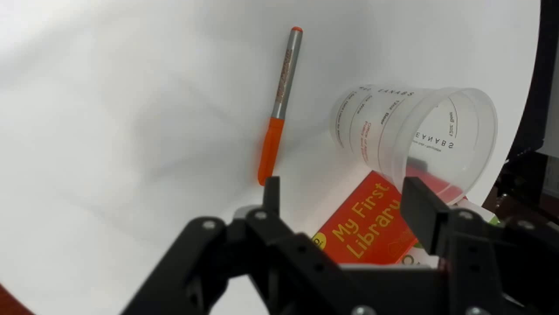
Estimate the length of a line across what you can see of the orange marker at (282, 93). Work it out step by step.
Actual size ≈ 14.1 cm
Edges: (262, 185), (297, 27)
Apparent size = √((297 - 262)² + (185 - 27)²) = 162 px
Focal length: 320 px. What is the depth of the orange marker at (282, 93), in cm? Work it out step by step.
Distance = focal length × actual size / apparent size = 320 × 14.1 / 162 = 27.9 cm
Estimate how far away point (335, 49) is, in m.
0.29
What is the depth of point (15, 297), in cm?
24.7
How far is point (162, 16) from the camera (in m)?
0.23
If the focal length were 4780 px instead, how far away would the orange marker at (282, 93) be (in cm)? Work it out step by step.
Distance = focal length × actual size / apparent size = 4780 × 14.1 / 162 = 416.0 cm
